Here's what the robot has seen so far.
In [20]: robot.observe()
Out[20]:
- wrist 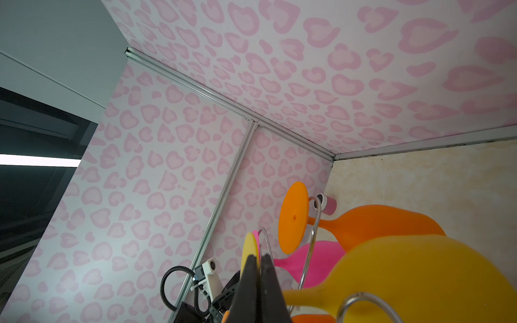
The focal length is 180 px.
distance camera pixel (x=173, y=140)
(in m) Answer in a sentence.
Seen from the camera, pixel (x=173, y=140) lies at a depth of 0.75m.
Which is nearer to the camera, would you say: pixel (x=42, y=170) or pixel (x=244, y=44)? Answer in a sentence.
Of the two, pixel (x=42, y=170) and pixel (x=244, y=44), the one nearest the camera is pixel (x=244, y=44).
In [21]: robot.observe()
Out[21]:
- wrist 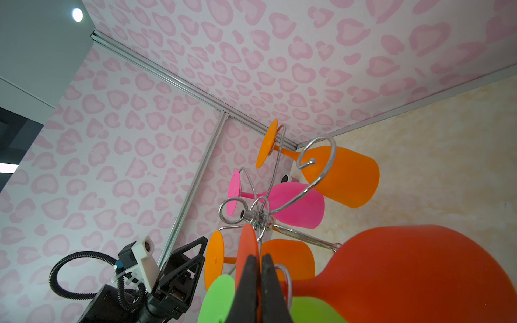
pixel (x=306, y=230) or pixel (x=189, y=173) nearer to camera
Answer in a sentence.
Comparing how far pixel (x=306, y=230) and pixel (x=189, y=173) are from the camera, the nearer is pixel (x=306, y=230).
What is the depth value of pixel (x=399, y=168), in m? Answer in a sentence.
Seen from the camera, pixel (x=399, y=168) lies at a depth of 0.42m.
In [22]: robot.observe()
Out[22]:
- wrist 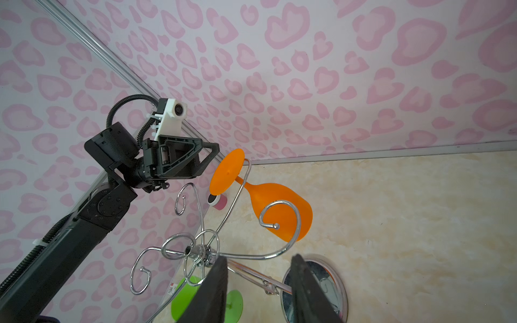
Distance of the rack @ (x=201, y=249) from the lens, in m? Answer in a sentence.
In this image, the depth of the rack @ (x=201, y=249) is roughly 0.21m.
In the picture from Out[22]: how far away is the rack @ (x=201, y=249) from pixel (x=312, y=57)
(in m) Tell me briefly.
Straight-line distance, pixel (x=312, y=57) to the rack @ (x=201, y=249): 0.40m.
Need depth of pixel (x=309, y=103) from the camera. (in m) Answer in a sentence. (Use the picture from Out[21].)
Pixel (x=309, y=103) lies at roughly 0.63m from the camera.
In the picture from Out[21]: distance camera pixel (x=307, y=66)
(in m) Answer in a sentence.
The estimated depth of pixel (x=307, y=66) from the camera is 0.50m.
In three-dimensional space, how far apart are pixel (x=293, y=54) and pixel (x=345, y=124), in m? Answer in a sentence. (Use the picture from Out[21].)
The distance from pixel (x=293, y=54) to pixel (x=345, y=124) is 0.32m.
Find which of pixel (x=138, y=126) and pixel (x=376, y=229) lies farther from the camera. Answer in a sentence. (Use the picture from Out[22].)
As for pixel (x=138, y=126) and pixel (x=376, y=229), the farther away is pixel (x=138, y=126).
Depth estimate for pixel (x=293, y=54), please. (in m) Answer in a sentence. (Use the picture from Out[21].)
Along the camera's viewing axis, pixel (x=293, y=54) is 0.48m out.
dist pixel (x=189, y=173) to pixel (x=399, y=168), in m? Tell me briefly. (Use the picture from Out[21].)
Straight-line distance, pixel (x=189, y=173) to pixel (x=399, y=168): 0.73m.
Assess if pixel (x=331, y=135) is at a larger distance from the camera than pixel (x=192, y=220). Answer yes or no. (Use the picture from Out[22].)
no
